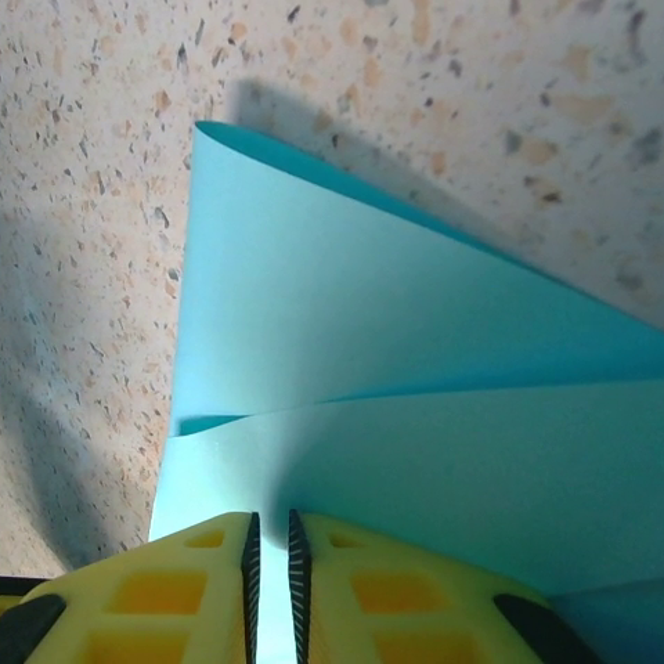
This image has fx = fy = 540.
Tell me if the paper at 406,457 is further right than the fingers.
Yep
What's the camera's distance to the paper at 406,457, in centimetres? Round it. Don't use digits.
Seven centimetres
